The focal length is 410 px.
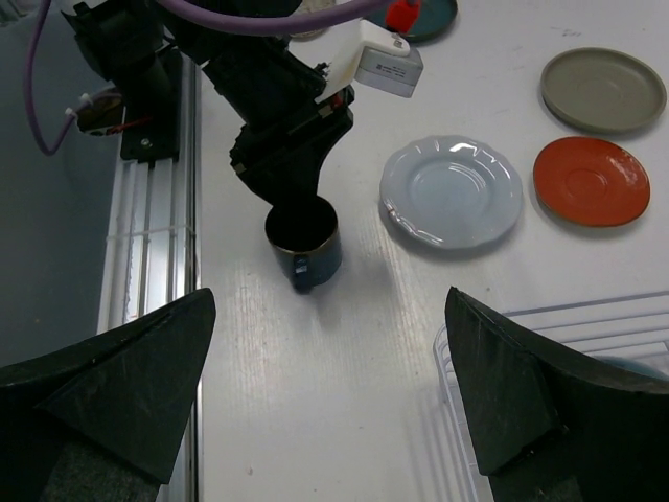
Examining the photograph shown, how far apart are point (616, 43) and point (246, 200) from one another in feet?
1.777

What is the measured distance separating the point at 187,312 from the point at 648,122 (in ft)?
1.815

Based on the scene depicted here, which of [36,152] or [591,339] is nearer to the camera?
[591,339]

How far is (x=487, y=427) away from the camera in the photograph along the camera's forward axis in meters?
0.106

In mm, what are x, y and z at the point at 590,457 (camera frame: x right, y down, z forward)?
(38, 32, 63)

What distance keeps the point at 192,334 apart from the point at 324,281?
0.283 meters

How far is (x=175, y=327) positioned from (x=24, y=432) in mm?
54

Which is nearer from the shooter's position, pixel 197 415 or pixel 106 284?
pixel 197 415

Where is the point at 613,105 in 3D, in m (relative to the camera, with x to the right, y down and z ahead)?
(0.330, -0.175, 0.496)

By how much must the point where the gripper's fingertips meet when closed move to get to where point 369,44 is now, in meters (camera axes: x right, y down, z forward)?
(0.022, -0.147, 0.108)

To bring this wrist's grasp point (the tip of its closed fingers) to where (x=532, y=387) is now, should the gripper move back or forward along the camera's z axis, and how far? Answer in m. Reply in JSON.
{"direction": "back", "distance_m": 0.069}

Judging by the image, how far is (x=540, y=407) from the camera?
0.254 feet

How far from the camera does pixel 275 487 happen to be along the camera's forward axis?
0.333 meters

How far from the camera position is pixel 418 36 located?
1.876 ft

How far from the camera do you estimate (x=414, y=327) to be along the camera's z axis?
38.9 cm

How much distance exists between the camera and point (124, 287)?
42.5cm

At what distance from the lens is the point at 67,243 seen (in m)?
0.455

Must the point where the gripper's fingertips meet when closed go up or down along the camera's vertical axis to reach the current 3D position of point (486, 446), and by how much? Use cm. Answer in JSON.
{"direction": "down", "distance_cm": 3.3}

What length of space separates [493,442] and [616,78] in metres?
0.579

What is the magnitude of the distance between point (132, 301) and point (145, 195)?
0.134 metres

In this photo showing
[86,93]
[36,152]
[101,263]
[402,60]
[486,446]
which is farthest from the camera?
[86,93]

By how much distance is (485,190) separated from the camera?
1.462 ft

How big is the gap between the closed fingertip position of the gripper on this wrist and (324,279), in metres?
0.256

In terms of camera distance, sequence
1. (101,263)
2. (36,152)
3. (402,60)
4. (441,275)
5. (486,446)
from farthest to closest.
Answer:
(36,152) > (101,263) > (441,275) > (402,60) > (486,446)

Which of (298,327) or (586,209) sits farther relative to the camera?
(586,209)

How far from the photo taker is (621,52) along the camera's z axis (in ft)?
1.719

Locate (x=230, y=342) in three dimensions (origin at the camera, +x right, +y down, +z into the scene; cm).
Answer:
(-10.8, 9.0, 39.3)
